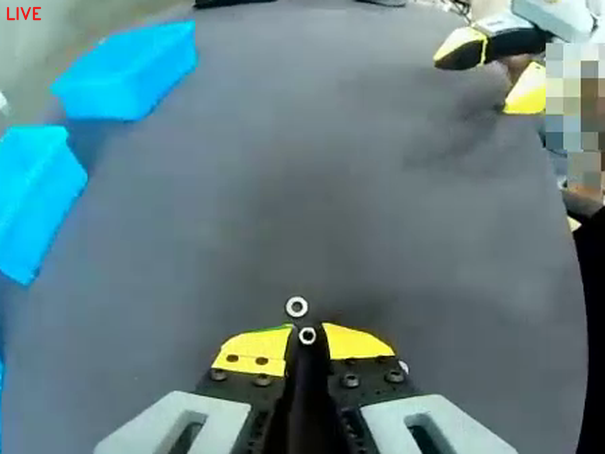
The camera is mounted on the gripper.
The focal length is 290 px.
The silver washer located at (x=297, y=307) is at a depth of 13.4 cm.
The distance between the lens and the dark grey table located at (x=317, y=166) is 18.0 cm.
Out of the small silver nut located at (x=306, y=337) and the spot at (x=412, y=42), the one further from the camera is the spot at (x=412, y=42).
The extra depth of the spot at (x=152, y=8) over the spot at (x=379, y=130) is 27.2 cm.
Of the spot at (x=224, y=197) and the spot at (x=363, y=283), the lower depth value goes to the spot at (x=363, y=283).
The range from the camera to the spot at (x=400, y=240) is 14.9 cm.
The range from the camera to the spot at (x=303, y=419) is 10.5 cm.
